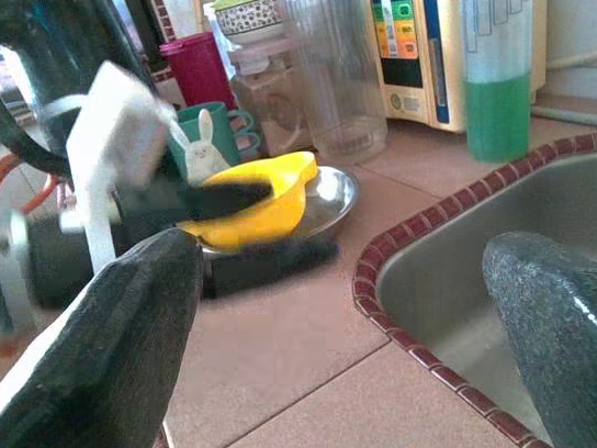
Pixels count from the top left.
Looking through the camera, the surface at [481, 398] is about 22.3 centimetres away.
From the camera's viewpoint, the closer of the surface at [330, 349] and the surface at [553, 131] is the surface at [330, 349].
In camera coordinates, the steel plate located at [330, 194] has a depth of 40.9 centimetres.
